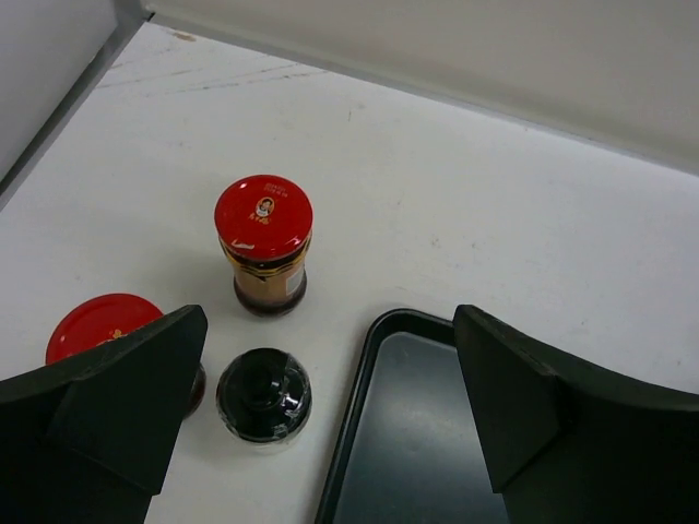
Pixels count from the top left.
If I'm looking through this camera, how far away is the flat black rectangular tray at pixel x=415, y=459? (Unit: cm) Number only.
35.7
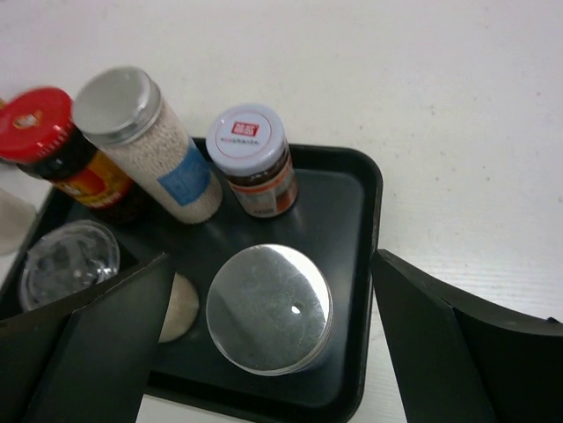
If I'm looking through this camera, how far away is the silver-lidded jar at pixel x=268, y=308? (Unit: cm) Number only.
15.5
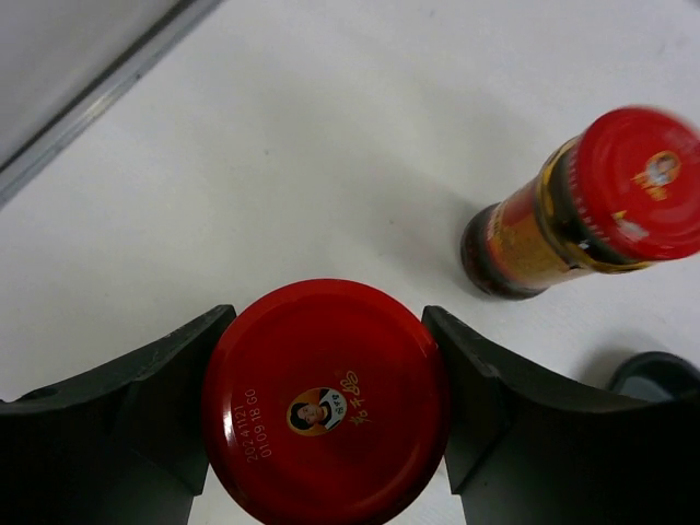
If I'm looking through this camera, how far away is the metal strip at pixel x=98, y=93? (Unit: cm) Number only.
29.9
